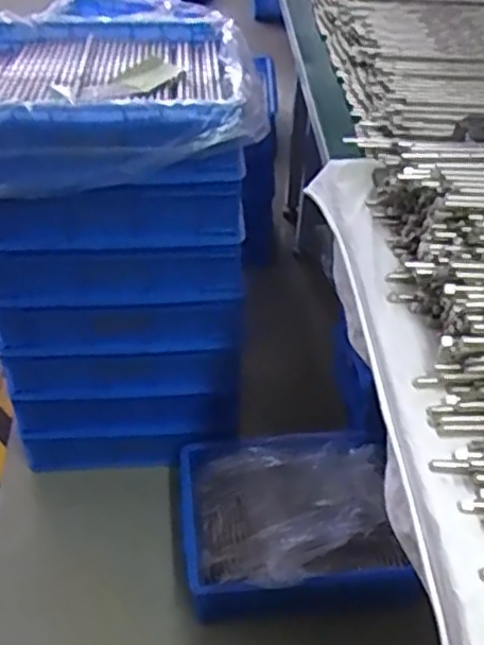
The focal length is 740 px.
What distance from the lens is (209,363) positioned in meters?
1.244

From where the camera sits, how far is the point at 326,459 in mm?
1251

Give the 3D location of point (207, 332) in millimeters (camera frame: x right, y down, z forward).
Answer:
(-56, 17, 1205)

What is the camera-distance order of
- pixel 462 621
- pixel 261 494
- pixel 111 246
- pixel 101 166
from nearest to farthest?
pixel 462 621
pixel 101 166
pixel 111 246
pixel 261 494

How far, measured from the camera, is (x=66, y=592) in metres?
1.314

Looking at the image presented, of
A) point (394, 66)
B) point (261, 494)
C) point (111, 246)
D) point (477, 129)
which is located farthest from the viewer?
point (261, 494)

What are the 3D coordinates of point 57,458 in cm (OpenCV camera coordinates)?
(-34.8, 25.8, 138.2)

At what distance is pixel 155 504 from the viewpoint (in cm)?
136.9

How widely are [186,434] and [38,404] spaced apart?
0.266 meters

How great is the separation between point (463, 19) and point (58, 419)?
0.901 metres

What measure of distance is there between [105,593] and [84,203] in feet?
2.331

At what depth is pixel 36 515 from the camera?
1366 millimetres

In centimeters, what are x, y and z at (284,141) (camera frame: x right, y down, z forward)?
(11.2, -46.7, 196.4)

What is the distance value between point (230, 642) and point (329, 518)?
0.277 m

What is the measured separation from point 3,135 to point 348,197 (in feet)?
1.470

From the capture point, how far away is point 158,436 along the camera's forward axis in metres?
1.337

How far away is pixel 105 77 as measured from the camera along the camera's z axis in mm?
1112

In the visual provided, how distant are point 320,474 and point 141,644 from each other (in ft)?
1.446

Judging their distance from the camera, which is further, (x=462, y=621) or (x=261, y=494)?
(x=261, y=494)

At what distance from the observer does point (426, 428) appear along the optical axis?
0.528 m

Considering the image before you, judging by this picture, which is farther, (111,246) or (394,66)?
(111,246)

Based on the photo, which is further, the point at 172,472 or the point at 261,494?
the point at 172,472

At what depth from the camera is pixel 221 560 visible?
3.778 feet
